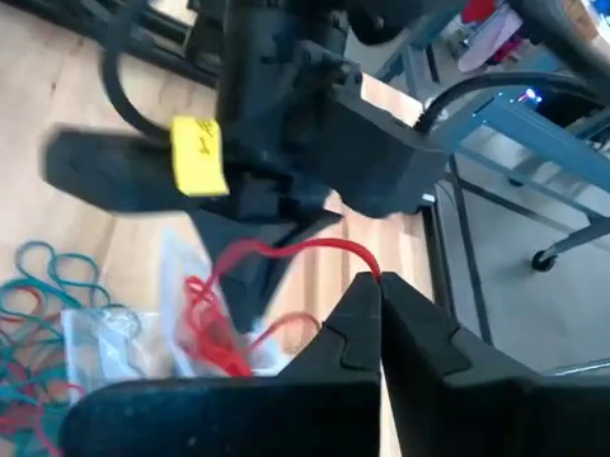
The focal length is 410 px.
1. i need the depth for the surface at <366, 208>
The camera is 16.2 cm from the surface at <366, 208>.
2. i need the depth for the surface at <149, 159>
The camera is 13.7 cm from the surface at <149, 159>.
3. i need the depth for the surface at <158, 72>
The camera is 51.2 cm from the surface at <158, 72>.
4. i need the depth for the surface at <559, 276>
The camera is 212.4 cm from the surface at <559, 276>.
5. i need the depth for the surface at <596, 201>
The camera is 173.9 cm from the surface at <596, 201>.
